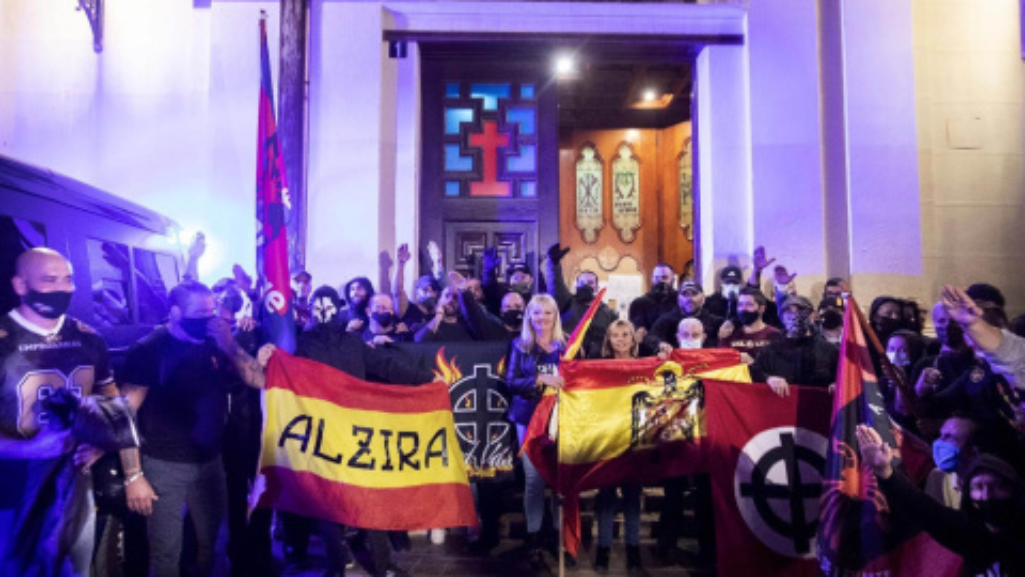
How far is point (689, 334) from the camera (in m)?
5.584
